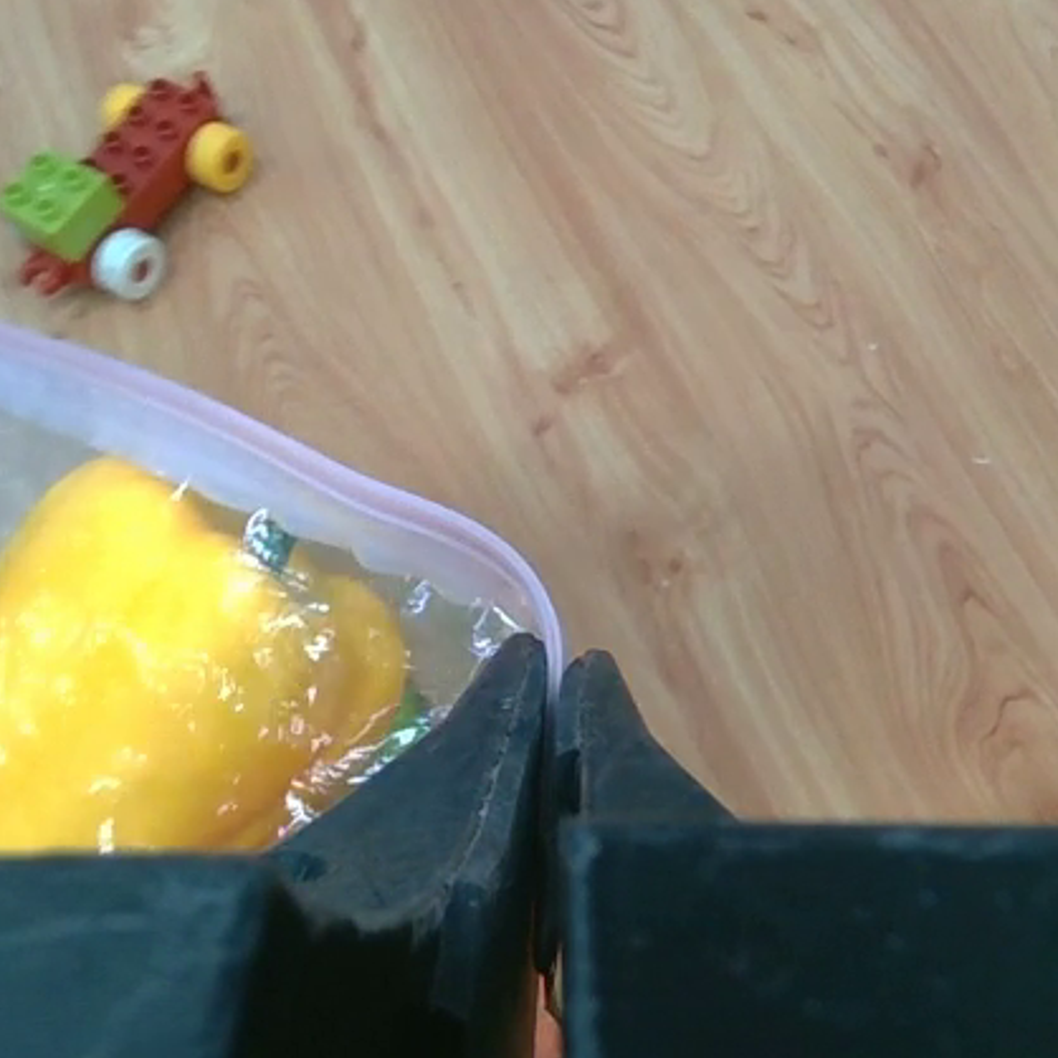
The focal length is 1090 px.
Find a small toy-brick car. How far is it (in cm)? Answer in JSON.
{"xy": [87, 206], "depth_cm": 42.2}
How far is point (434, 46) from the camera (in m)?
0.51
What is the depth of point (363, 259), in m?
0.46
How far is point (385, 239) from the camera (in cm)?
46.7
